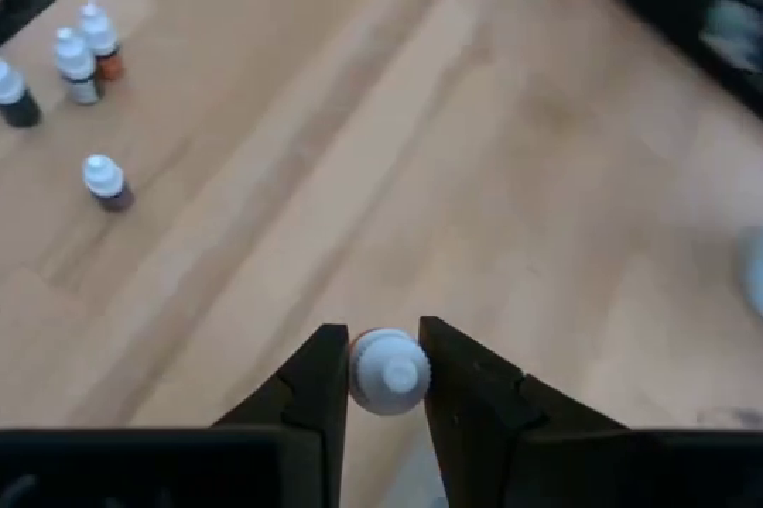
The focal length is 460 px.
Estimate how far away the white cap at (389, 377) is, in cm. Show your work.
True span ≈ 1.7 cm
Edge pixels: (389, 329), (389, 414)
Span in pixels = 414 − 329 = 85 px
Distance = focal length × true span / span in pixels = 460 × 1.7 / 85 = 9.2 cm
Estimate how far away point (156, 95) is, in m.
0.275
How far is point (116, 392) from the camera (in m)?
0.234
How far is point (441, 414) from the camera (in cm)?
8.7
